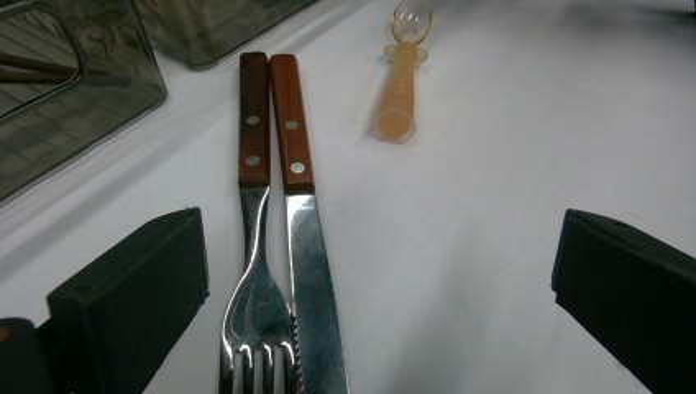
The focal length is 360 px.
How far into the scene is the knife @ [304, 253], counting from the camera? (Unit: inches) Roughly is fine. 5 inches.
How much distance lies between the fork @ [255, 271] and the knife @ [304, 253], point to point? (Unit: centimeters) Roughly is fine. 2 centimeters.
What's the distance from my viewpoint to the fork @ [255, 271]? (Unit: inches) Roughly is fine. 5 inches.
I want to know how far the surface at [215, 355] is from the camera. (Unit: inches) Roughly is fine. 5 inches.
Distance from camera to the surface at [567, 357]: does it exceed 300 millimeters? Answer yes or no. No.
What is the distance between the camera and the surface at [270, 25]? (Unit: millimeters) 236 millimeters.
